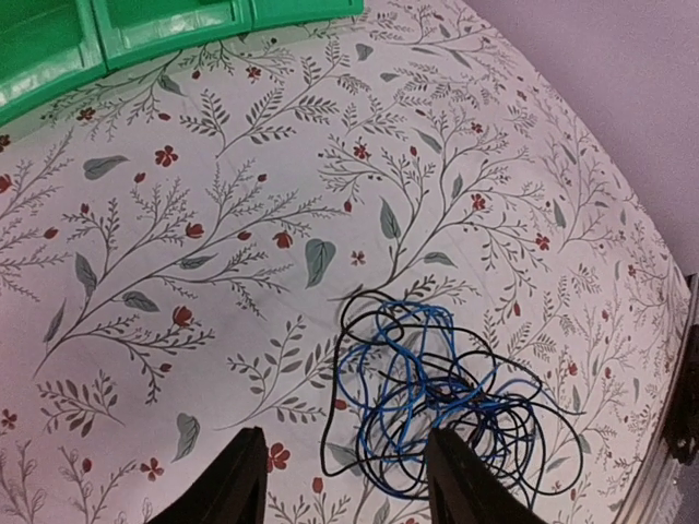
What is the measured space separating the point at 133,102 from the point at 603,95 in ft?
1.942

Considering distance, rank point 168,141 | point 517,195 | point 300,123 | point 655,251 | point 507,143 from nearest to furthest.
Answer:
point 168,141
point 300,123
point 517,195
point 507,143
point 655,251

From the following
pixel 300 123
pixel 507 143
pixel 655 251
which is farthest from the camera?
pixel 655 251

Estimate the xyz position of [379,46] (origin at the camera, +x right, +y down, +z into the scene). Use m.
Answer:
(0.034, -0.215, 0.338)

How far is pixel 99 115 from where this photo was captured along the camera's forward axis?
0.220 metres

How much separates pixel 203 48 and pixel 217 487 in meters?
0.321

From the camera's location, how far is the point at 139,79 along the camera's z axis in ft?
0.789

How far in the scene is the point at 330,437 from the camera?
194 mm

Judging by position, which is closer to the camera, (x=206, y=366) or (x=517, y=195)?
(x=206, y=366)

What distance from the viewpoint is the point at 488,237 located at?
28.4cm

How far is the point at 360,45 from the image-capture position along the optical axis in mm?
329

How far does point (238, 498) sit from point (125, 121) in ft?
0.835

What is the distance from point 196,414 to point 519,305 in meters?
0.241

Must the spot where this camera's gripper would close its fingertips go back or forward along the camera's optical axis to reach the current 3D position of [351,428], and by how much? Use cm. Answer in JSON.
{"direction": "forward", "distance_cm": 10.6}

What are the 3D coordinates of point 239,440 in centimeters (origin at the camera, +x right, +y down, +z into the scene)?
(-2.7, 4.6, 8.4)

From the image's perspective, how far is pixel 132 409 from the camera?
6.55 inches

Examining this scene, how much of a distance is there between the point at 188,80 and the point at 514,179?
0.985 ft

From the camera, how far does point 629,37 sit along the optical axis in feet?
1.149

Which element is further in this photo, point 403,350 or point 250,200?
point 250,200

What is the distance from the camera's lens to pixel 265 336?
20.5 cm

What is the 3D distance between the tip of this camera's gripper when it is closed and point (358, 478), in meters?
0.123

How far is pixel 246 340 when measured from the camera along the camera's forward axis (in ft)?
0.659

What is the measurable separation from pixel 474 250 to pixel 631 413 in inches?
9.66

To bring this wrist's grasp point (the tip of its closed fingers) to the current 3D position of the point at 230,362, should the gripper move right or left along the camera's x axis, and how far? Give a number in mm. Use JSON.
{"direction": "left", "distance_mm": 64}

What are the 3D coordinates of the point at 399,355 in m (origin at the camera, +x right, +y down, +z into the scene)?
(0.033, 0.061, 0.225)

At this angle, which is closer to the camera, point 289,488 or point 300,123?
point 289,488

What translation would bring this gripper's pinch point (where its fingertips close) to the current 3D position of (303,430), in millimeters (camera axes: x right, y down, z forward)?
(-24, 45, 98)
